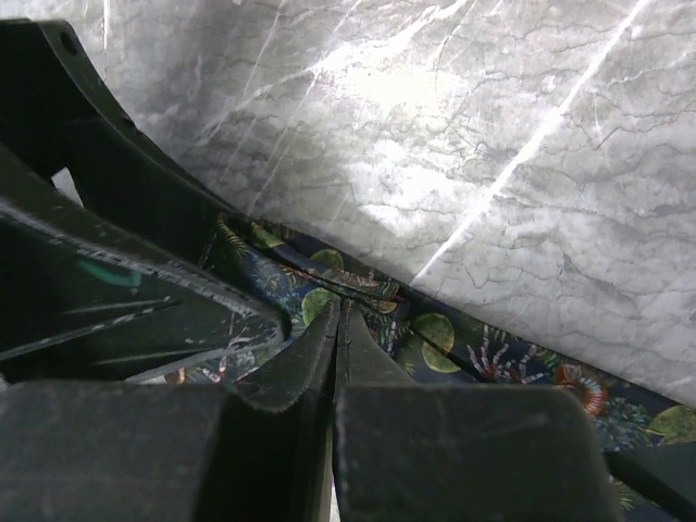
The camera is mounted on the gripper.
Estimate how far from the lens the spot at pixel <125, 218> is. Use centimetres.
~16.7 cm
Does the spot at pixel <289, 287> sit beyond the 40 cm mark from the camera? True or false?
false
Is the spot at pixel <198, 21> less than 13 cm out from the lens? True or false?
false
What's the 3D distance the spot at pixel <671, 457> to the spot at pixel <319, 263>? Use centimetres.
~14.4 cm
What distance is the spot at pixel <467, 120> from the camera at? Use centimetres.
~15.0 cm
